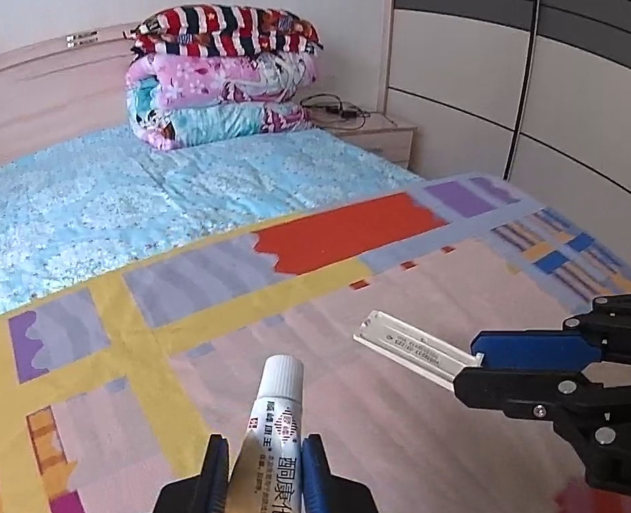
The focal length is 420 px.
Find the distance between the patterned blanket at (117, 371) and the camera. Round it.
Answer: Around 21 cm.
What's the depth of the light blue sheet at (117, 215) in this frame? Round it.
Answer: Its depth is about 91 cm.
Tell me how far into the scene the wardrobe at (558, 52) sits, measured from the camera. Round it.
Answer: Looks like 141 cm.
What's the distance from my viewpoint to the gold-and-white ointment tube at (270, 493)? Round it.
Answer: That's 10 cm.
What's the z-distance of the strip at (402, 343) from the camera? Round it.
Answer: The camera is 18 cm from the strip at (402, 343).
